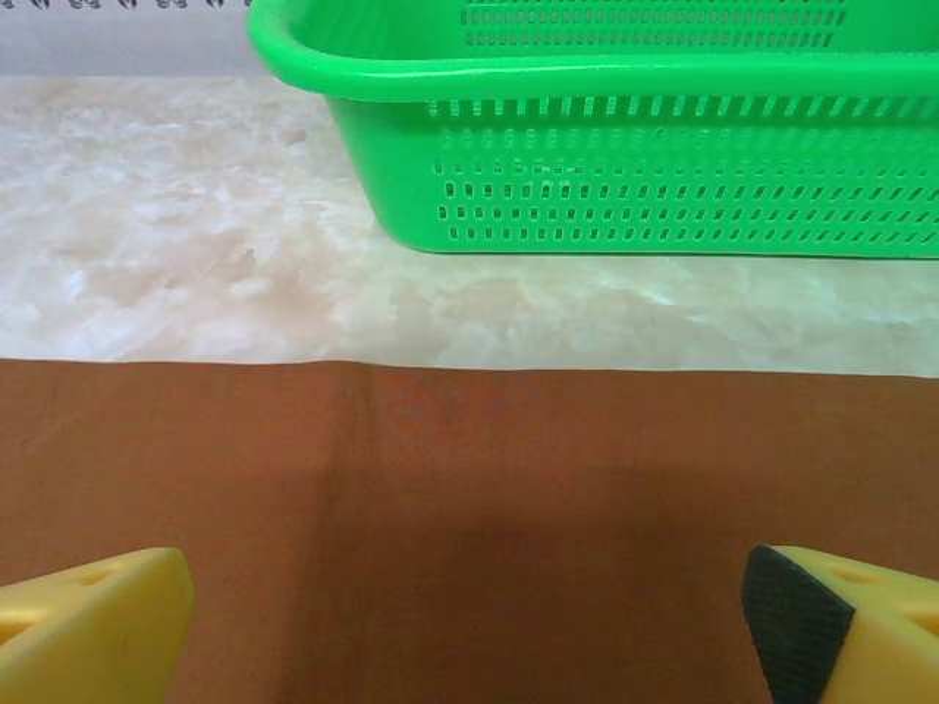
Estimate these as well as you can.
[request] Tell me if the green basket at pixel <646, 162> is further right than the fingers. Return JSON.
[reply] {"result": true}
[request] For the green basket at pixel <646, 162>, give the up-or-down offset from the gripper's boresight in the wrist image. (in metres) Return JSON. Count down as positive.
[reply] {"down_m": -0.046}
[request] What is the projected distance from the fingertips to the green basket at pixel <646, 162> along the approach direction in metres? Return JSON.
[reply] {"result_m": 0.148}
